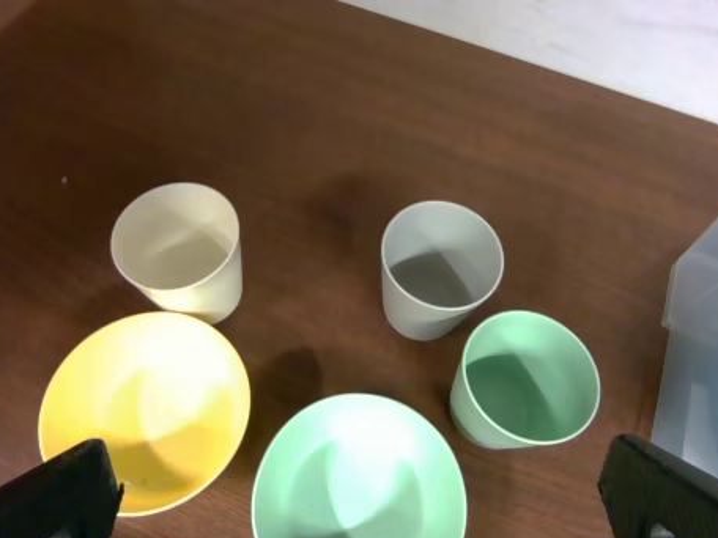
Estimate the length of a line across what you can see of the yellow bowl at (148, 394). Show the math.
Real size ≈ 11.8 cm
Edge pixels: (72, 352), (225, 465)
Apparent size = √((225 - 72)² + (465 - 352)²) = 190 px
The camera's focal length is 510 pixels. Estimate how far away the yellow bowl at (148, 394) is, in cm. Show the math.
Depth = focal length × real size / apparent size = 510 × 11.8 / 190 = 31.7 cm
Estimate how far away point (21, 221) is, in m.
0.411
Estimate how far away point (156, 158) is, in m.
0.447
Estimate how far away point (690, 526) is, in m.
0.072
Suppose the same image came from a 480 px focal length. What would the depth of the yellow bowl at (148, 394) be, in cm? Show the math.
Depth = focal length × real size / apparent size = 480 × 11.8 / 190 = 29.8 cm
